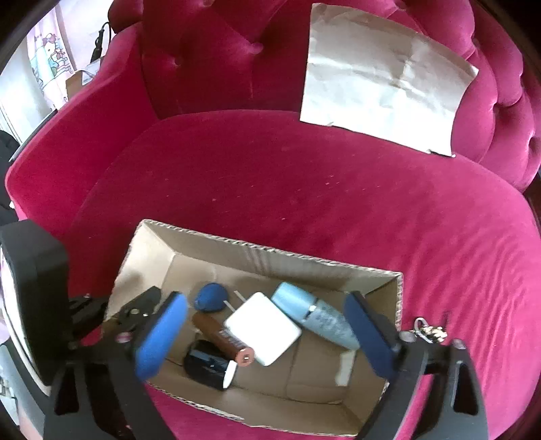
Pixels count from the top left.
- camera range to the spot at (407, 378) (inches): 2
- dist the spot at (336, 169) to the spot at (372, 206) (inches): 3
- dist the spot at (441, 288) to the spot at (420, 168) (inches): 7
- distance between the spot at (200, 382) and the spot at (407, 378) (inches): 6
